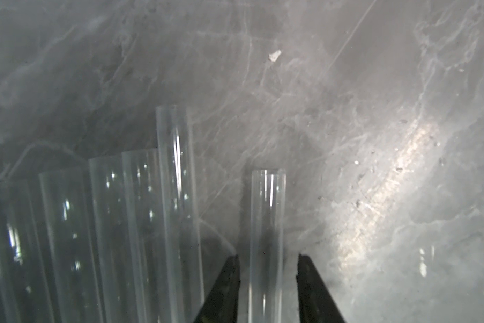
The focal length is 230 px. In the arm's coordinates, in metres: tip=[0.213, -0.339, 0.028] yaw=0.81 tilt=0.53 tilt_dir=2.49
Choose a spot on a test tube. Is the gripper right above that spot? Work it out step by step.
Test tube: at (266, 215)
Spot straight below the gripper: (278, 249)
Offset right in the image ≈ -0.005 m
Offset up in the image ≈ 0.016 m
Image right, in the arm's axes = (cos(yaw), sin(yaw)) = (cos(0.81), sin(0.81)) = (0.689, 0.724)
Image up, in the arm's axes = (-sin(yaw), cos(yaw)) = (-0.724, 0.689)
Move = offset right × image right + offset up × image up = -0.005 × (0.689, 0.724) + 0.016 × (-0.724, 0.689) = (-0.015, 0.007) m
Target = tip + move = (0.213, -0.339) + (-0.015, 0.007) = (0.198, -0.332) m
Length of the move = √((-0.015)² + 0.007²) = 0.017 m
Lined up (within 0.02 m)? 0.017 < 0.02, so yes
